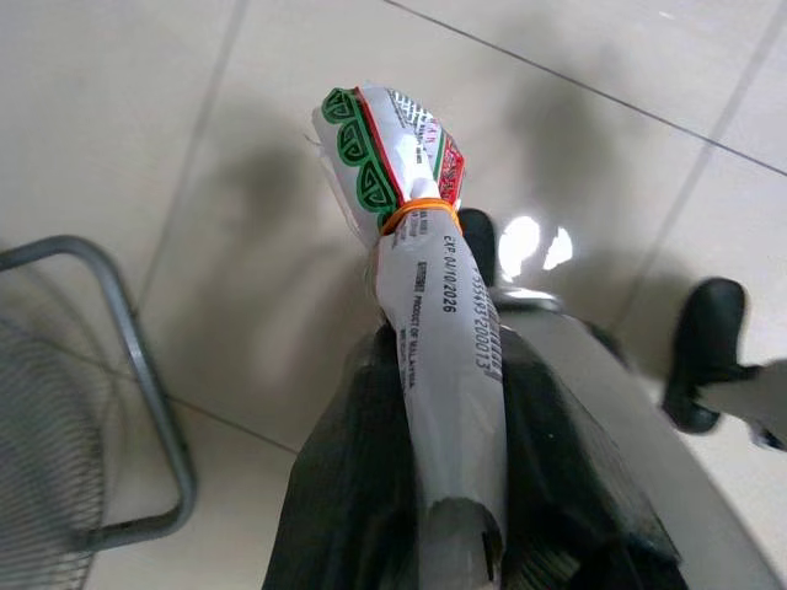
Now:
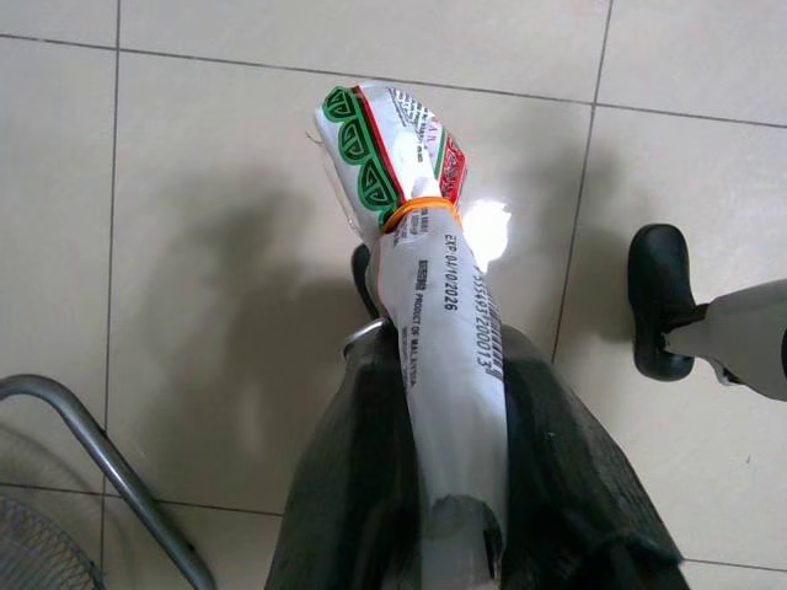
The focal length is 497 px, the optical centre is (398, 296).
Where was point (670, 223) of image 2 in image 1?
[739, 281]
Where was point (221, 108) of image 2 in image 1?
[338, 37]
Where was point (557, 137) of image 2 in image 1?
[657, 163]
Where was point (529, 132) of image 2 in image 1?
[630, 150]
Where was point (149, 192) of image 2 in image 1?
[244, 99]
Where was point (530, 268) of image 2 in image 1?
[587, 284]
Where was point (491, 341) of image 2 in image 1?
on the gripper
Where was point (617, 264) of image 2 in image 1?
[674, 306]
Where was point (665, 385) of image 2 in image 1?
[686, 435]
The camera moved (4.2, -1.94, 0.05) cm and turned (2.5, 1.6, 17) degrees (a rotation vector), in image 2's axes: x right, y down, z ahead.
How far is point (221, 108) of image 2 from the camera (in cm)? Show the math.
Same point in image 1: (338, 37)
Lens distortion: small
With the camera's turn undone = (338, 37) rotated by (-2.5, -1.6, -17) degrees = (256, 92)
Shift in x = 256 − 221 = 35 px
Pixels from centre = 256 − 398 = -142 px
Depth = (focal length × move right − pixels from centre × move ahead) ÷ shift = (497 × 4.2 − (-142) × 0.05) ÷ 35 = (2087.4 − (-7.1)) ÷ 35 = 2094.5 ÷ 35 = 59.8 cm
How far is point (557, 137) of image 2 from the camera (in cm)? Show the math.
Same point in image 1: (657, 163)
Lens distortion: small
With the camera's turn undone = (657, 163) rotated by (-2.5, -1.6, -17) degrees = (591, 121)
Shift in x = 591 − 557 = 34 px
Pixels from centre = 591 − 398 = 193 px
Depth = (focal length × move right − pixels from centre × move ahead) ÷ shift = (497 × 4.2 − 193 × 0.05) ÷ 34 = (2087.4 − 9.65) ÷ 34 = 2077.75 ÷ 34 = 61.1 cm
